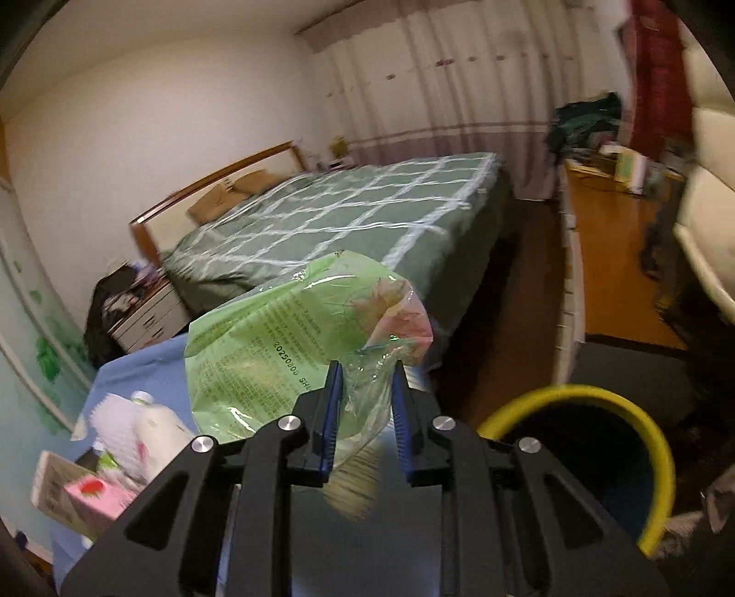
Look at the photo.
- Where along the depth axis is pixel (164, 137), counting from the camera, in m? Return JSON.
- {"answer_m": 1.69}
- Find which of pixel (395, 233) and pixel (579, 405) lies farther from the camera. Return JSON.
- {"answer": "pixel (395, 233)"}
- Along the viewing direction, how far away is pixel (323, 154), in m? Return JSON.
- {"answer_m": 3.09}
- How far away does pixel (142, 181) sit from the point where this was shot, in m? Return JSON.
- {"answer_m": 1.64}
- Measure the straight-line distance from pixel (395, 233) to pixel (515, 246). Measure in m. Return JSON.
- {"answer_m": 1.36}
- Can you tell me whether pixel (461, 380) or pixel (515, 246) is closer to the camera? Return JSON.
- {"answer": "pixel (461, 380)"}
